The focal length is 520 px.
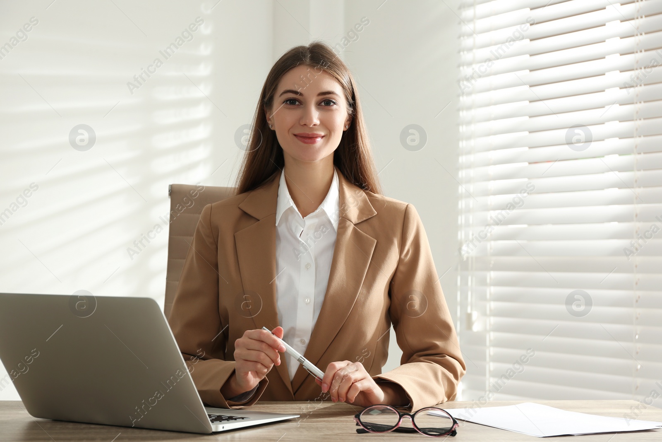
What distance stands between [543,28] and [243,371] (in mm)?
1928

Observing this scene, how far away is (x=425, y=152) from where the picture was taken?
2547 millimetres

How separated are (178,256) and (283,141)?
54cm

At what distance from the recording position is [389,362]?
2.77m

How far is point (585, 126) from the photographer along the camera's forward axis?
2.06 meters

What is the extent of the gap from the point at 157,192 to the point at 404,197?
1214 mm

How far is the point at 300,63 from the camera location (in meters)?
1.47

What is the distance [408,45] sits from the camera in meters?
2.62

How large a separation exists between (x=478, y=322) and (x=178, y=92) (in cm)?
181

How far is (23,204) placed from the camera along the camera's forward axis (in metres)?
1.97

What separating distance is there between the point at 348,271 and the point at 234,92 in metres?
1.83

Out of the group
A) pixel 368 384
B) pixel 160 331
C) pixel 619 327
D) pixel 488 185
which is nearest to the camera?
pixel 160 331

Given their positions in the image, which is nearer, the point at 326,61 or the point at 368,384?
the point at 368,384

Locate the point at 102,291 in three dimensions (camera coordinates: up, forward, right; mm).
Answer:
(-305, 2248, -992)

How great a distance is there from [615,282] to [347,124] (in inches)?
47.3

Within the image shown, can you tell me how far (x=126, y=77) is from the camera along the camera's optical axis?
2.33 metres

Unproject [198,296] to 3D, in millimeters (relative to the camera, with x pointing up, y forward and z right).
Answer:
(-200, 1370, -350)

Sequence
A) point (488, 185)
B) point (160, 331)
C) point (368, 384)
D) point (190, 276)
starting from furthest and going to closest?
1. point (488, 185)
2. point (190, 276)
3. point (368, 384)
4. point (160, 331)

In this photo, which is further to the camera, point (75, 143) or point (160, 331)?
point (75, 143)

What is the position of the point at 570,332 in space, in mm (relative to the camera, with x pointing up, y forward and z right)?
(-444, 2068, 957)

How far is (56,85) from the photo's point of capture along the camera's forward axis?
2.07 metres

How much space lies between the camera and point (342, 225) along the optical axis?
141cm
